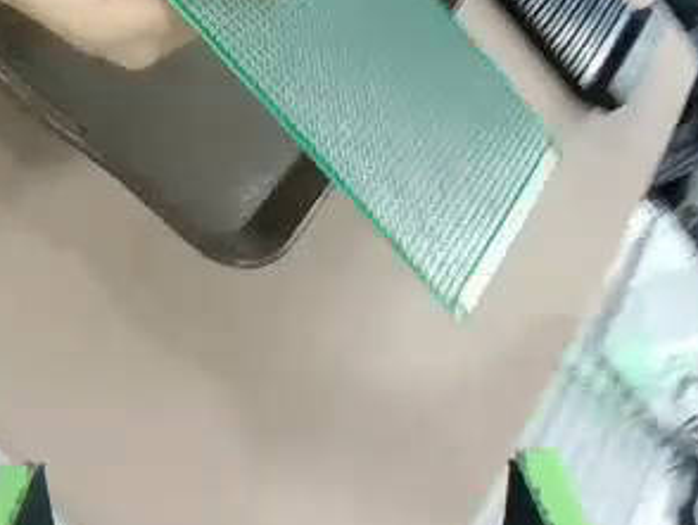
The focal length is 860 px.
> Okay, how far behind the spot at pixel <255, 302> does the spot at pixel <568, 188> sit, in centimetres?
22.4 centimetres
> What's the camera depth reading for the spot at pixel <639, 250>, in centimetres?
109.2 centimetres
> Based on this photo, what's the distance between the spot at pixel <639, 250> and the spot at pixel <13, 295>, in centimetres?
83.5 centimetres
